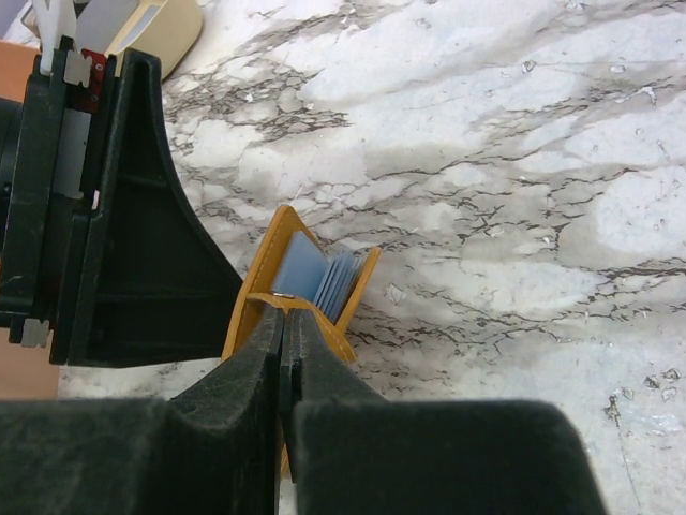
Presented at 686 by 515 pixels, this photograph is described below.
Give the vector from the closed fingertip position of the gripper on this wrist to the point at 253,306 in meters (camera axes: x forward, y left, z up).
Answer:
(0.016, 0.015, 0.002)

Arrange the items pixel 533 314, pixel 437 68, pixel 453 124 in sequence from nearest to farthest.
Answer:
pixel 533 314
pixel 453 124
pixel 437 68

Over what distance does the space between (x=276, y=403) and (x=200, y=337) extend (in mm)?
100

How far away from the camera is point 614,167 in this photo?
0.716 ft

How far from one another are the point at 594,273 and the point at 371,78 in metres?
0.18

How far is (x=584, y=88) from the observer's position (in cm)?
24.1

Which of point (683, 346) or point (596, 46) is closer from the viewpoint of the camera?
point (683, 346)

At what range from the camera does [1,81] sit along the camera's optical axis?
0.39 metres

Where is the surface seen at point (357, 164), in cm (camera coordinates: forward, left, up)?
(27.2, -0.8, 5.4)

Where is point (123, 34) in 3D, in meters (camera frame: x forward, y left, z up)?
(0.442, 0.217, 0.220)

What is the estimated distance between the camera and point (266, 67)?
1.120 feet

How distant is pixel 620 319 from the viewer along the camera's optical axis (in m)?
0.19

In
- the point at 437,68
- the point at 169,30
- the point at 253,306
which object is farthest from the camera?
the point at 169,30

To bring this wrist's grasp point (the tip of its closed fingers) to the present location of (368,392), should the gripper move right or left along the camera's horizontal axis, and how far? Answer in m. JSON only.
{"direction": "right", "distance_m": 0.022}

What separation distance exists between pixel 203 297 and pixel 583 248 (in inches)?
6.38

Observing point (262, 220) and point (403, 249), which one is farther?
point (262, 220)

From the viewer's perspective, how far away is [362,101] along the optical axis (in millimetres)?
292

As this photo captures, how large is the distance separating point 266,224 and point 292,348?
18.1cm

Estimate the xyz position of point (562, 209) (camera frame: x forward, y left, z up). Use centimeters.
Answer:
(21.9, -10.0, 2.2)

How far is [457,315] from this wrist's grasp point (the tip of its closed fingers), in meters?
0.10

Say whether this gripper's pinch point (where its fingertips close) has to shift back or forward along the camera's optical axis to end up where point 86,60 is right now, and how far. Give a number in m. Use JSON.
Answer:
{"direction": "back", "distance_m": 0.018}

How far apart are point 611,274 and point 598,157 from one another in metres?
0.06

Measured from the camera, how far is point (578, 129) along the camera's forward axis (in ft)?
0.76

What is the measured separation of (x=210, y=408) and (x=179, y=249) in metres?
0.10

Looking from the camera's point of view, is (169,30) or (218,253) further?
(169,30)

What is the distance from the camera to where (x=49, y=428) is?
3.0 centimetres

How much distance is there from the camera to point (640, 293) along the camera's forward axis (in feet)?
0.64
